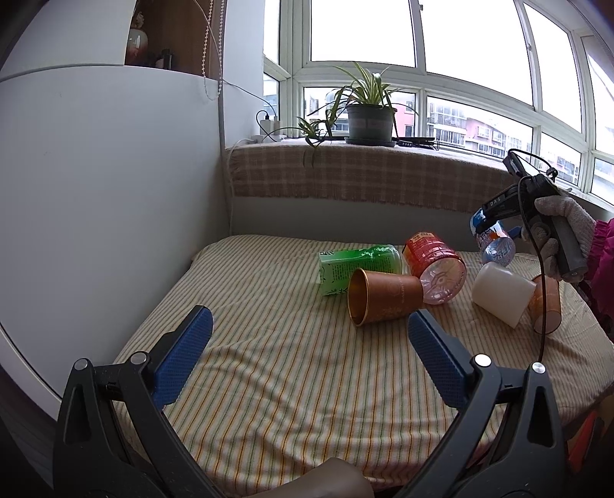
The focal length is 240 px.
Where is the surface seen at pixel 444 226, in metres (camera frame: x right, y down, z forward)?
(0.343, -0.042, 0.529)

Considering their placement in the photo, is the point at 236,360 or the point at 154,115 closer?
the point at 236,360

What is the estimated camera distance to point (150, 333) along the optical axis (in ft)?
0.83

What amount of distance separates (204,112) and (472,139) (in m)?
1.36

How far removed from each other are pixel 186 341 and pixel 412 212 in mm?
557

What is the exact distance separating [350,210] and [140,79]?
537 millimetres

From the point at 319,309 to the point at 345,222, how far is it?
31.1 centimetres

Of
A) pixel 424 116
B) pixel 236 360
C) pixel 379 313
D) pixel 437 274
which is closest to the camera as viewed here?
pixel 236 360

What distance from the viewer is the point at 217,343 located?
249 mm

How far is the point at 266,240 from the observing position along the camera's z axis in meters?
0.50

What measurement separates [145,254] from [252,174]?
0.33 m

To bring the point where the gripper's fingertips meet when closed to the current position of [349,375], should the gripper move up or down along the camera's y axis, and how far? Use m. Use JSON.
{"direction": "down", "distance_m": 0.102}

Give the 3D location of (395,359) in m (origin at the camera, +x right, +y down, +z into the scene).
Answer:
(0.097, 0.130, 0.228)

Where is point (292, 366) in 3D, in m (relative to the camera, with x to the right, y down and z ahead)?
(-0.017, 0.131, 0.227)

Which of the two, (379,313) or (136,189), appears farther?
(136,189)

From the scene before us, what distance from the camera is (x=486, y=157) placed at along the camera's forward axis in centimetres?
104.9

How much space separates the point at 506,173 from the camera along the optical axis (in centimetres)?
43.4

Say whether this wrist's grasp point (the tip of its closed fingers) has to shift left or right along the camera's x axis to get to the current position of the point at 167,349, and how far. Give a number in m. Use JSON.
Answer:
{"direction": "left", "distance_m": 0.052}

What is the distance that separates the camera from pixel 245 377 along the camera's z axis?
0.684 feet

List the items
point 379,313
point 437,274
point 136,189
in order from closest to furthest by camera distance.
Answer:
point 379,313 → point 437,274 → point 136,189

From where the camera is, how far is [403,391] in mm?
189

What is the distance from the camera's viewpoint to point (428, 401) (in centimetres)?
17.3

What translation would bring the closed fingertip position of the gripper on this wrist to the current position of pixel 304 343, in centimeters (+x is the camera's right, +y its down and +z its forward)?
(-0.4, 8.0, 12.5)

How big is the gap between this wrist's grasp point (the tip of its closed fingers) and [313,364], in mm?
137

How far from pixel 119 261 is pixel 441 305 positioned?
0.50m

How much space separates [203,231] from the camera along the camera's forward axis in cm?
52.7

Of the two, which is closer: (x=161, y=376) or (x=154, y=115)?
(x=161, y=376)
